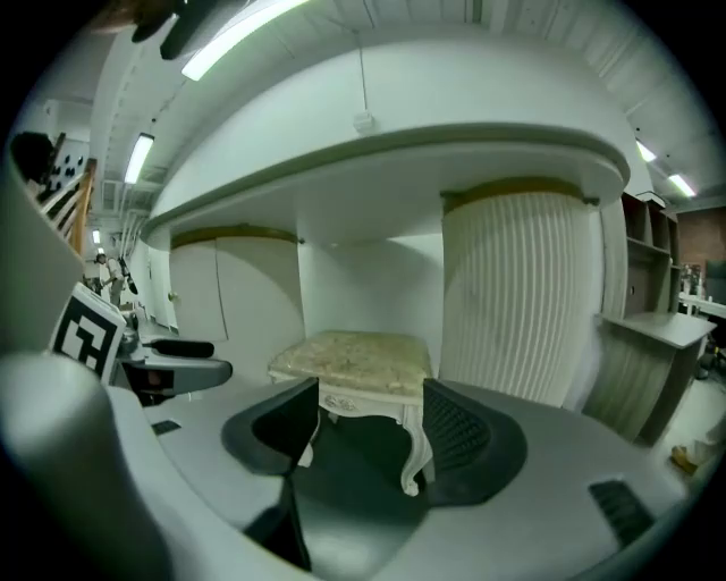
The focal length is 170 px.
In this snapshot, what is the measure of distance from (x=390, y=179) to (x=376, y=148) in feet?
0.185

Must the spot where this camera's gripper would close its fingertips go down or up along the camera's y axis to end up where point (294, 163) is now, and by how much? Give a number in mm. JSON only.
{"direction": "up", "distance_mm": 199}

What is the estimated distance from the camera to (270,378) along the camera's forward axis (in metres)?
0.381

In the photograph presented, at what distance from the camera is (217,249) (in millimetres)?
288

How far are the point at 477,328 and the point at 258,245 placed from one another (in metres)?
0.479

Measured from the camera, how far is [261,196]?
0.205 metres

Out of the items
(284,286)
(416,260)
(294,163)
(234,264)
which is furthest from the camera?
(416,260)

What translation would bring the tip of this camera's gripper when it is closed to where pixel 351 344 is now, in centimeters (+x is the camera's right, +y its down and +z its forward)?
(-3.1, 9.2, 34.8)

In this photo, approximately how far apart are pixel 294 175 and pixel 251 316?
32.4cm

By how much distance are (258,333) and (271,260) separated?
0.187 meters

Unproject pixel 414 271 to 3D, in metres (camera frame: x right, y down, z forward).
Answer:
(0.190, -0.075, 0.640)

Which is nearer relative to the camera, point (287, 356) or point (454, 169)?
point (454, 169)

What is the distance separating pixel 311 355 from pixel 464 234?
1.338 ft

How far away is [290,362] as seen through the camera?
367mm

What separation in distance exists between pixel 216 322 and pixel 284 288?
0.198 metres

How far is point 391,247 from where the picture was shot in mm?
652

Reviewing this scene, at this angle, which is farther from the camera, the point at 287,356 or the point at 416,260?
the point at 416,260

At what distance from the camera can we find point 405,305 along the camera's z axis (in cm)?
66.4

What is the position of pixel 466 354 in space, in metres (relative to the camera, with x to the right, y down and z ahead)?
(0.161, 0.100, 0.240)

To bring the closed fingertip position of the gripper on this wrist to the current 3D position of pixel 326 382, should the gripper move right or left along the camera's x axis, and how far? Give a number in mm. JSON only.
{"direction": "left", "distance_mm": 69}

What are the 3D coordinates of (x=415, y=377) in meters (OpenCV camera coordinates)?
(0.095, 0.162, 0.296)

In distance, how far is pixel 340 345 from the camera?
0.450m

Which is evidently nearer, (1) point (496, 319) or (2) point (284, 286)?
(1) point (496, 319)

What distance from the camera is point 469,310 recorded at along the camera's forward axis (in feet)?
0.767

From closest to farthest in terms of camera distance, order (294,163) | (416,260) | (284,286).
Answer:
(294,163), (284,286), (416,260)

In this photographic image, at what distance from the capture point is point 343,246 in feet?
2.289

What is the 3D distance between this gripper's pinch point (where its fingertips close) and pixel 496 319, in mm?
198
